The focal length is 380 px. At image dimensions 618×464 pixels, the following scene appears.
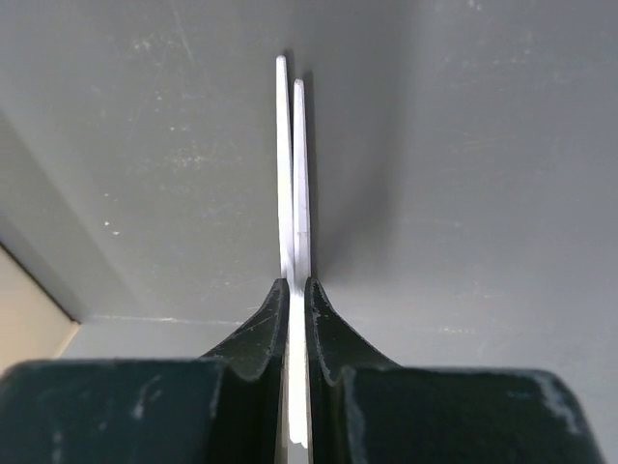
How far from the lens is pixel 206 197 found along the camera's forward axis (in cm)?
13.2

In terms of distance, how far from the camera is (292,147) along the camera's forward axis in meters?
0.115

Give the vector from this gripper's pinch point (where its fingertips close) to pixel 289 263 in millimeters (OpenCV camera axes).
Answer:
(-4, -9, -4)

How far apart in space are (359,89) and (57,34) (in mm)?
85

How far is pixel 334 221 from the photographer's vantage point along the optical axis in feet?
0.429

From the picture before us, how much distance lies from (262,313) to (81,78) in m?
0.087

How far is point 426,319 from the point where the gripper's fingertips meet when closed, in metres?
0.055

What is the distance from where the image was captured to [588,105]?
9.4 centimetres

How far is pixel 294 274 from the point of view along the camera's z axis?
143 mm

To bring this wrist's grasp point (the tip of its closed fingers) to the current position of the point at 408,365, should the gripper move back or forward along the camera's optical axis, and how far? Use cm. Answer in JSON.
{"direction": "forward", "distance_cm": 3.1}

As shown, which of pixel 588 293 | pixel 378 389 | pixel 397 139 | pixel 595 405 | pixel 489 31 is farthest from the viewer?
pixel 595 405

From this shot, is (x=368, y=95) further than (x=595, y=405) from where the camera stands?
No

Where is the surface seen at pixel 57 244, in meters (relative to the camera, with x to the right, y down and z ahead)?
(-0.109, 0.004, 0.163)

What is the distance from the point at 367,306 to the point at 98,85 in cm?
12.3

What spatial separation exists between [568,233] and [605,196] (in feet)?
0.050

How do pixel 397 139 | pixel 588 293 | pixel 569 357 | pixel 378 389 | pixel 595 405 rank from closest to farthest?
pixel 378 389, pixel 397 139, pixel 588 293, pixel 569 357, pixel 595 405

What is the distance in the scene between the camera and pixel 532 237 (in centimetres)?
12.2

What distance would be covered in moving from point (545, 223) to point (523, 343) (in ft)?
0.212

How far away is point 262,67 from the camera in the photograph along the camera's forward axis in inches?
3.96

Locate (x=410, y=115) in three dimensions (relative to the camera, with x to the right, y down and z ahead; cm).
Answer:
(2.8, -3.3, 10.3)

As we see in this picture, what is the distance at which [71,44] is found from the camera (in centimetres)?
10.5

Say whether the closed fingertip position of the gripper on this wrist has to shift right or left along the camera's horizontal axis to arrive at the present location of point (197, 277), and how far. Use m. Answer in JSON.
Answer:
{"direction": "left", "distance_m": 0.044}

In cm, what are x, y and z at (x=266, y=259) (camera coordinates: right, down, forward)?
(-1.6, 0.9, 14.7)

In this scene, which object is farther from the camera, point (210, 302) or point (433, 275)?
point (210, 302)

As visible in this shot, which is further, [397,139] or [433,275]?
[433,275]

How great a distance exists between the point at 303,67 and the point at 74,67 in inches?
2.67

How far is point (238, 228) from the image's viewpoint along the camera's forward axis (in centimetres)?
14.0
